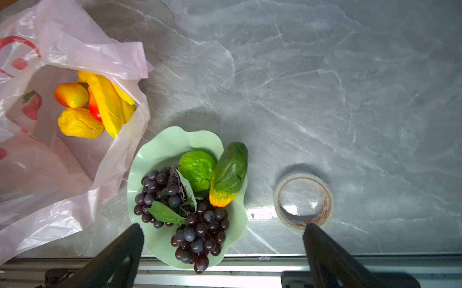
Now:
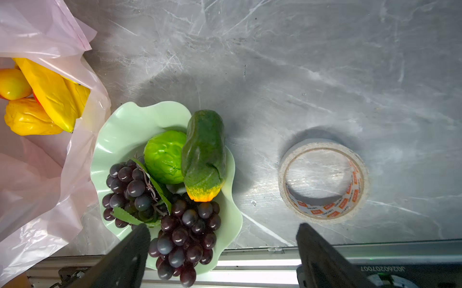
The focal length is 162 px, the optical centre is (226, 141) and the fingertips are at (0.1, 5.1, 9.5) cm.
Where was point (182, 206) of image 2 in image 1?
[203, 207]
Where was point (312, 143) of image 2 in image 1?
[299, 173]
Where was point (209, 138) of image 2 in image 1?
[241, 159]
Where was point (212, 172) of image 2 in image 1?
[238, 181]
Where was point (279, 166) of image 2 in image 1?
[275, 188]
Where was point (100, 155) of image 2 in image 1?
[139, 161]
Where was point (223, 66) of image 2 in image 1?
[242, 112]
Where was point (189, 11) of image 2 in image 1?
[223, 73]
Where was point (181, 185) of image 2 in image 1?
[200, 193]
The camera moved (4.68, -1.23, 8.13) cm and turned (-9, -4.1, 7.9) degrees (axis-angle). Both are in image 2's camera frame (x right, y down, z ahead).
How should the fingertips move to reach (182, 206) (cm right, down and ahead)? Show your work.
Same point in image 1: (203, 207)
Lens distortion: small
Without the rotation = (203, 207) rotated by (9, 4.1, -7.9) degrees = (223, 180)
Shift in x = 223 − 182 = 41 px
Pixels from centre = 223 − 226 = -3 px
Depth = (focal length × move right − pixels from centre × move ahead) / shift = (162 × 4.68 − (-3) × 8.13) / 41 = (758.16 − (-24.39)) / 41 = 782.55 / 41 = 19.1 cm
Right of the camera ≈ -5.2 cm
Down from the camera ≈ 7.2 cm
From the fingertips = (right, down, depth) − fingertips = (-5.2, 7.2, 19.1) − (0.1, 5.1, 9.5) = (-5.3, 2.1, 9.6) cm
If I closed now, would that point be between the fingertips? no
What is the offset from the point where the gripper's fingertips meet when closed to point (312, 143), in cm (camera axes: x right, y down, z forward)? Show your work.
Same point in image 1: (299, 173)
Lens distortion: small
Without the rotation = (299, 173) rotated by (9, 4.1, -7.9) degrees = (314, 137)
Shift in y = 137 − 143 = -6 px, too small to triangulate
Estimated depth ≈ 18.0 cm
Right of the camera = (x − centre x) × depth / focal length = (312 − 226) × 18.0 / 162 = 9.6 cm
Down from the camera = (y − centre y) × depth / focal length = (143 − 141) × 18.0 / 162 = 0.2 cm
From the fingertips = (right, down, depth) − fingertips = (9.6, 0.2, 18.0) − (0.1, 5.1, 9.5) = (9.5, -4.9, 8.5) cm
If I closed now, would that point be between the fingertips? no
